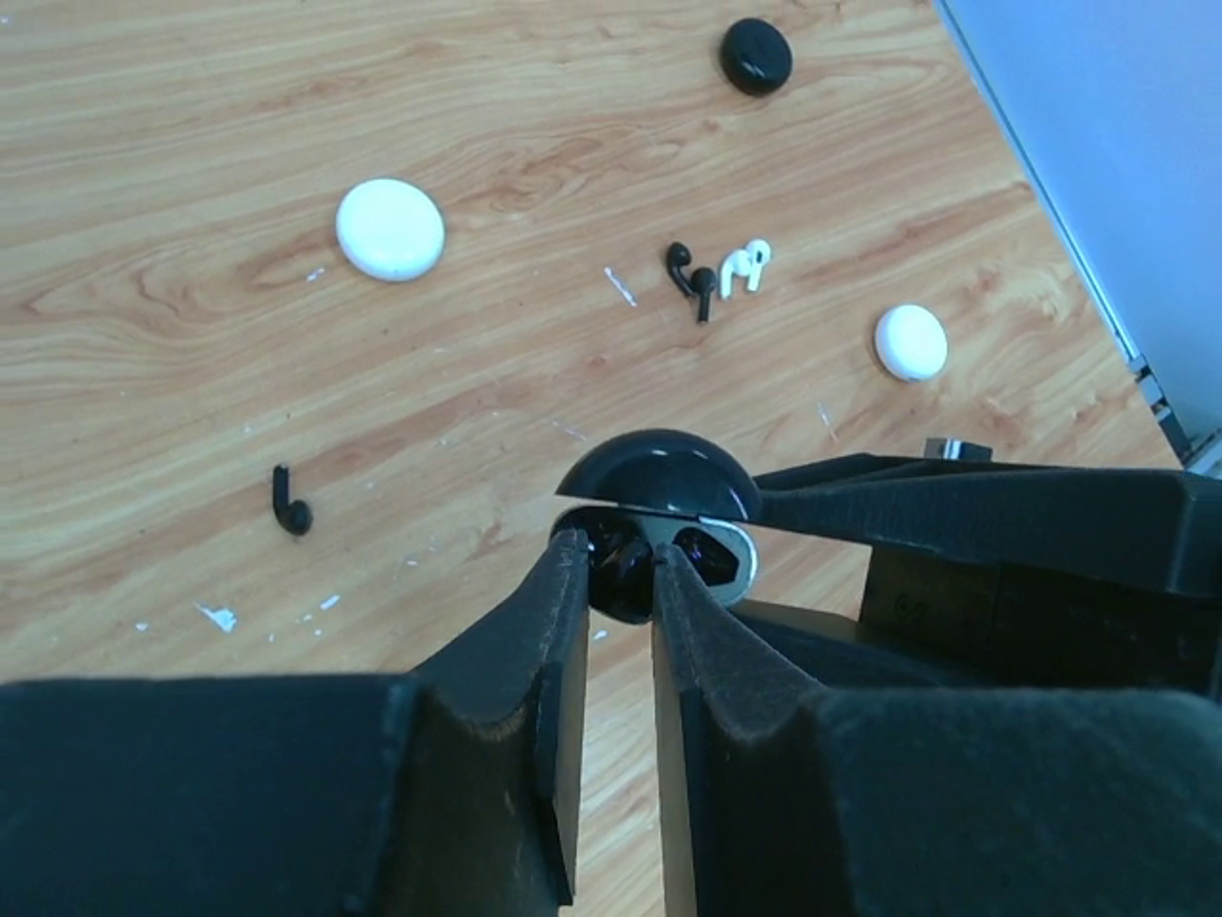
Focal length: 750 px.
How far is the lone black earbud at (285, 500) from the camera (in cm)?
33.6
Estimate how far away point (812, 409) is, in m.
0.445
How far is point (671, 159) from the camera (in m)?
0.445
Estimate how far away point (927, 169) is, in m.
0.534
